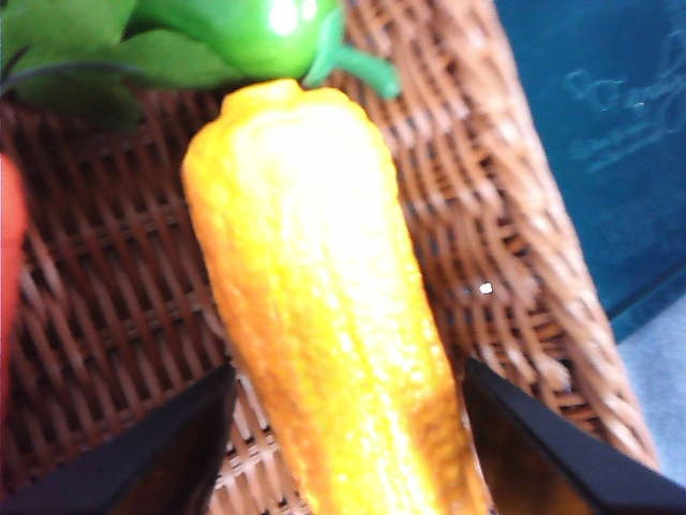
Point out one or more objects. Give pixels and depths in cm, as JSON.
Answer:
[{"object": "brown wicker basket", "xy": [504, 248], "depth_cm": 11.8}, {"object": "green pepper", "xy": [257, 26], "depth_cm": 9.9}, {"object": "orange-yellow corn", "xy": [321, 300], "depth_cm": 9.5}]

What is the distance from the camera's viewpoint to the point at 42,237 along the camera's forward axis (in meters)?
0.120

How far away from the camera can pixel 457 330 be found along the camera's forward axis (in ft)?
0.432

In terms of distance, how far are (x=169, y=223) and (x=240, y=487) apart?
0.074 meters

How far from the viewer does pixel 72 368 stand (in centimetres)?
12.0

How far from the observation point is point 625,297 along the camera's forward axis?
206 mm

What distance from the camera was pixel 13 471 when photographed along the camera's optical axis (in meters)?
0.115

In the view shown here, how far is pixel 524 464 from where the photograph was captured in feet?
0.286

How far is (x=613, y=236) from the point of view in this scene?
207 millimetres

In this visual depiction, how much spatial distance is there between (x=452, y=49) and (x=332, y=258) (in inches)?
2.24

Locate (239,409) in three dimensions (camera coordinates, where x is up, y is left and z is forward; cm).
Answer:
(-4.2, 3.1, 13.4)

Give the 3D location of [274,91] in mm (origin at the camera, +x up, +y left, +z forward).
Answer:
(34, 15, 99)

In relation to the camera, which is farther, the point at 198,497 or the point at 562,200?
the point at 562,200

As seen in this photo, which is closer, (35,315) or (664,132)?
(35,315)

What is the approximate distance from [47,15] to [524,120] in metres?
0.102

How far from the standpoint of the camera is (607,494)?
6.8 cm

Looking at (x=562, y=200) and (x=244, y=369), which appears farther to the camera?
(x=562, y=200)

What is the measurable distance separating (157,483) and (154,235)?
67mm
